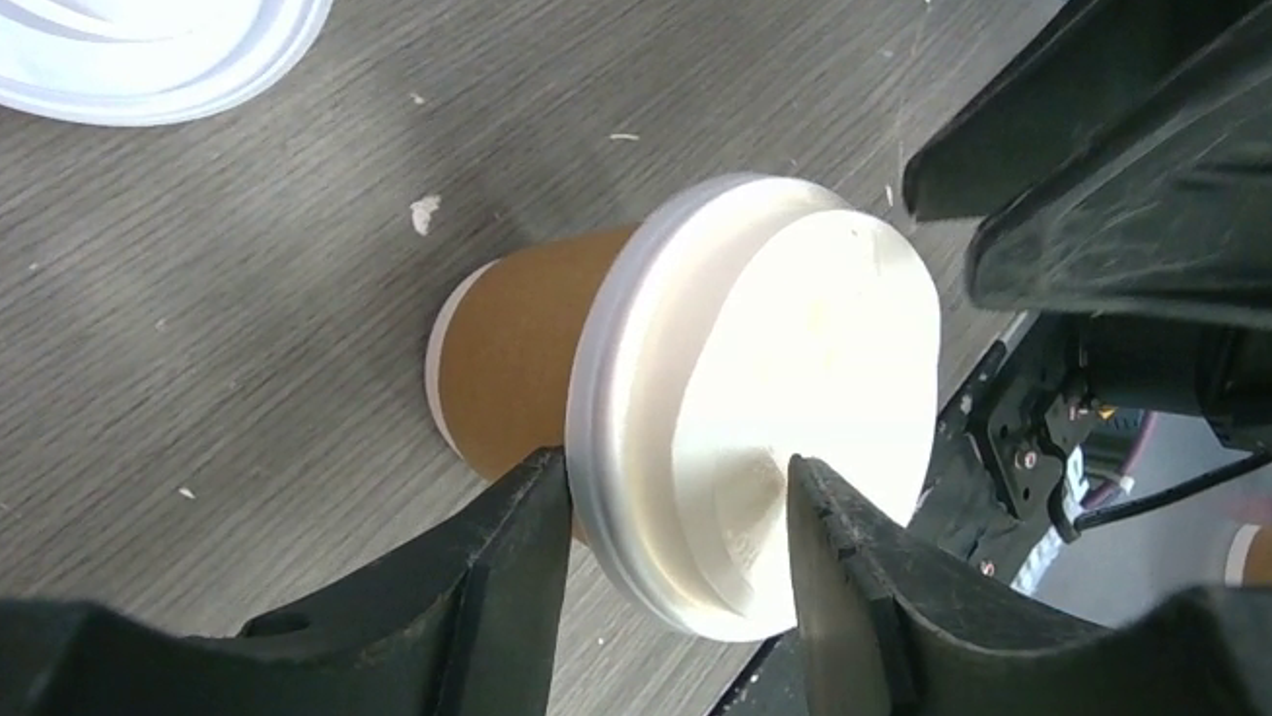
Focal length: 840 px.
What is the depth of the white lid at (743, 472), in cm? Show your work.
Physical span ≈ 8.2 cm
Opposite edges: (723, 638), (780, 180)
Span in pixels = √((780 − 723)² + (638 − 180)²) = 462 px
Depth = focal length × physical span / span in pixels = 840 × 8.2 / 462 = 14.9 cm
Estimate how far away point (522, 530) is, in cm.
10.9
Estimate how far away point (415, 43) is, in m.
0.202
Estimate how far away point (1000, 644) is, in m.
0.066
